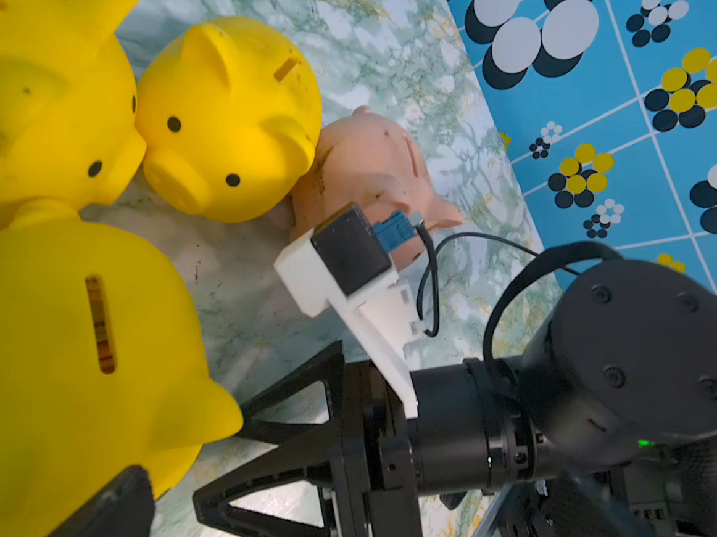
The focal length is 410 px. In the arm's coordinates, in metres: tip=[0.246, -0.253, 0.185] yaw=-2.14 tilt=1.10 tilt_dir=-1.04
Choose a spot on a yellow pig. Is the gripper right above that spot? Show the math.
Yellow pig: pixel (227, 122)
Going straight down, the gripper lands at: (121, 479)
Offset right in the picture ≈ -0.010 m (measured in the arm's xy plane; from this camera angle, the point appears right of the landing spot)
Offset up in the picture ≈ 0.148 m
Picture right, in the arm's axes = (cos(yaw), sin(yaw)) = (cos(-2.14), sin(-2.14)) = (-0.539, -0.842)
Picture up, in the arm's axes = (-sin(yaw), cos(yaw)) = (0.842, -0.539)
Move = offset right * picture right + offset up * picture up = -0.010 * (-0.539, -0.842) + 0.148 * (0.842, -0.539) = (0.130, -0.071) m
Target = tip + move = (0.246, -0.253) + (0.130, -0.071) = (0.376, -0.324) m
Distance to move = sqrt(0.130^2 + (-0.071)^2) = 0.148 m
Lined up (within 0.02 m)? 0.148 >= 0.02, so no
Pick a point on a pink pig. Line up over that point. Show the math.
Pink pig: pixel (368, 171)
Going straight down, the gripper lands at: (121, 479)
Offset right in the picture ≈ 0.084 m
Offset up in the picture ≈ 0.165 m
Picture right, in the arm's axes = (cos(yaw), sin(yaw)) = (cos(-2.14), sin(-2.14)) = (-0.539, -0.842)
Picture up, in the arm's axes = (-sin(yaw), cos(yaw)) = (0.842, -0.539)
Move = offset right * picture right + offset up * picture up = 0.084 * (-0.539, -0.842) + 0.165 * (0.842, -0.539) = (0.094, -0.160) m
Target = tip + move = (0.246, -0.253) + (0.094, -0.160) = (0.340, -0.413) m
Distance to move = sqrt(0.094^2 + (-0.160)^2) = 0.186 m
Lined up already (within 0.02 m)? 0.186 >= 0.02, so no
